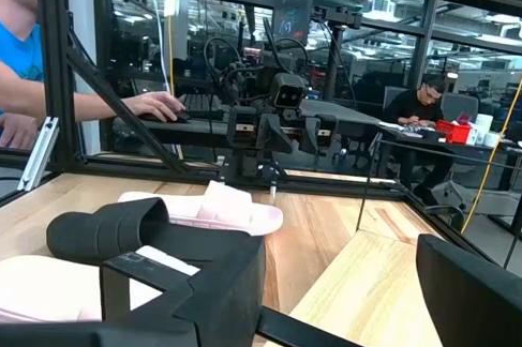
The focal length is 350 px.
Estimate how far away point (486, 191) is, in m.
4.56
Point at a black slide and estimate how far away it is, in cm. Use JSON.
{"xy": [90, 238], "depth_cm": 39.5}
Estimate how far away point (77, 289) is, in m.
0.35
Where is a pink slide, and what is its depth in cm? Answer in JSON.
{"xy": [222, 210], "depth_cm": 51.1}
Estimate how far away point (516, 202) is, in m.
4.25
